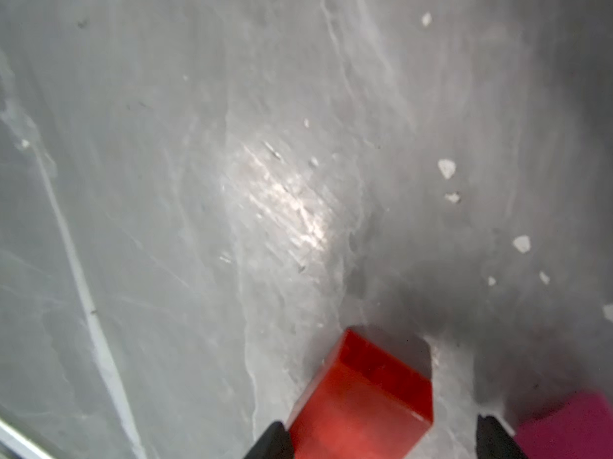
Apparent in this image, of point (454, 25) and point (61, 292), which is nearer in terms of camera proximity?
point (454, 25)

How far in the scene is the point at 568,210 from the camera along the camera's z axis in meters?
0.072

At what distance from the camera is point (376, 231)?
0.284ft

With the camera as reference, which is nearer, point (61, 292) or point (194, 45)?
point (194, 45)

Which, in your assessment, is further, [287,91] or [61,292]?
[61,292]

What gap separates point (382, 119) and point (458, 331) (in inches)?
2.29

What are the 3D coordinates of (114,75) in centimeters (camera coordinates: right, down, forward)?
(-4.6, -3.5, 9.5)

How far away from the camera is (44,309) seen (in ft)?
0.409

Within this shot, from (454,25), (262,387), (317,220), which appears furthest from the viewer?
(262,387)

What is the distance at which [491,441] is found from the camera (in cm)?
7.3

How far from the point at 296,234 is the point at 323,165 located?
0.019m

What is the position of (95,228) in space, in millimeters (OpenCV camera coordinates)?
(-59, 0, 110)

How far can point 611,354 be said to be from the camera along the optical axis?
0.077 meters

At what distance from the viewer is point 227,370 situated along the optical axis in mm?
113

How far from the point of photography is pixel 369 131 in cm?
8.0

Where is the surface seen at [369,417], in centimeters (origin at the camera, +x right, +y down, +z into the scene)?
(1.7, 4.7, 8.6)

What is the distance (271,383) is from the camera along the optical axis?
0.362ft

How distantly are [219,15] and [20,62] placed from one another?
0.054m

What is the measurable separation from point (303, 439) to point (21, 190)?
10.4 cm

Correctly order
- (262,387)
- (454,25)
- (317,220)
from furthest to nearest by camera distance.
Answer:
(262,387) → (317,220) → (454,25)

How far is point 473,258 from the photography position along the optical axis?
0.081m

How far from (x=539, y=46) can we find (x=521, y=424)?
98 mm

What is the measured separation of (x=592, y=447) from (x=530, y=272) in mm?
43
